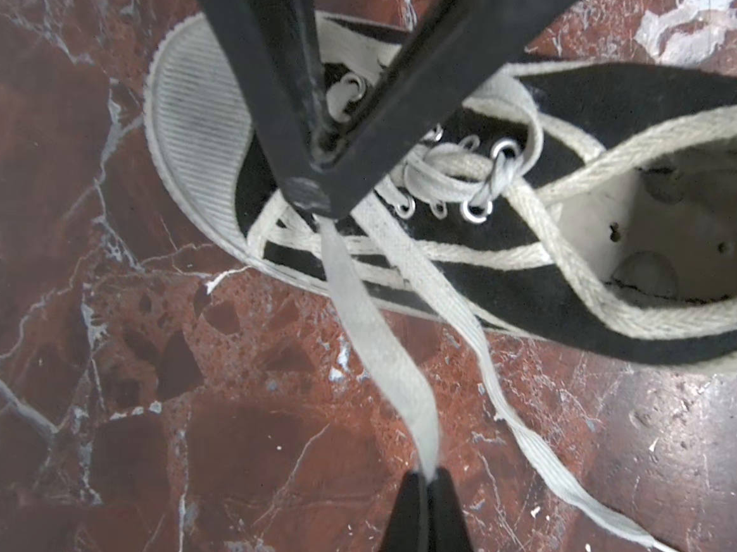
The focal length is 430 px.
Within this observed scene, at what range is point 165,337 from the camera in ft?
0.71

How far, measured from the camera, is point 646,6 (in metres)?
0.15

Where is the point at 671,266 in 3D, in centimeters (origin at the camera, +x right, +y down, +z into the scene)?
(10.6, -0.3, 13.6)

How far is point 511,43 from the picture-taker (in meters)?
0.06

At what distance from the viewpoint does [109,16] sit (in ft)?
0.68

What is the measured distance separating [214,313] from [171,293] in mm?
23

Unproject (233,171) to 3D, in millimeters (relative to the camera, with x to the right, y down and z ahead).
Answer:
(-46, -35, 157)

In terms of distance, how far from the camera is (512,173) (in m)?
0.10

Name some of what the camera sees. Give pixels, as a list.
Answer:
- flat white lace [367, 332]

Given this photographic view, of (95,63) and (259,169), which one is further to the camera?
(95,63)

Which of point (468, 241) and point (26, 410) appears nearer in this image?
point (468, 241)

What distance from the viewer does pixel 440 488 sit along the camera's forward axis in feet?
0.28

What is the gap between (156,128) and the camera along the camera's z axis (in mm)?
162

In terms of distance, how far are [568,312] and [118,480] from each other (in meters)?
0.23

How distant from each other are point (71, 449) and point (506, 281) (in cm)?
23.1

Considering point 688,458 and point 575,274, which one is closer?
point 575,274

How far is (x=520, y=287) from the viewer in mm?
111

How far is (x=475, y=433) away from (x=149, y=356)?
0.15 m
